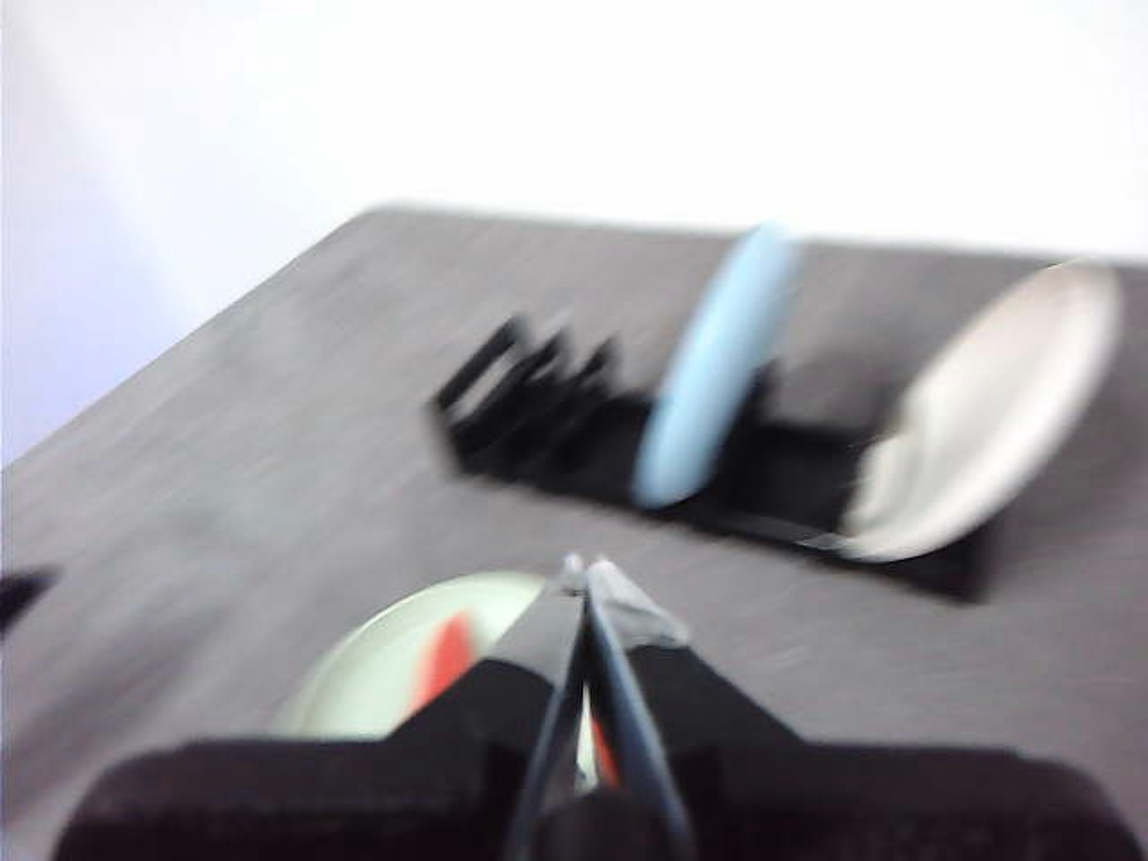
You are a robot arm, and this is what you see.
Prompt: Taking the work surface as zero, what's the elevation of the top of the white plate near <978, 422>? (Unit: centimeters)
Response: It reaches 19.4 centimeters.

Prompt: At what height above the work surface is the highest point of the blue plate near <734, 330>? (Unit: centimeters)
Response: It reaches 20.1 centimeters.

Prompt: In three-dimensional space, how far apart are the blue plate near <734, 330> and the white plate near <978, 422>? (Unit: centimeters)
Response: About 13.4 centimeters, straight-line.

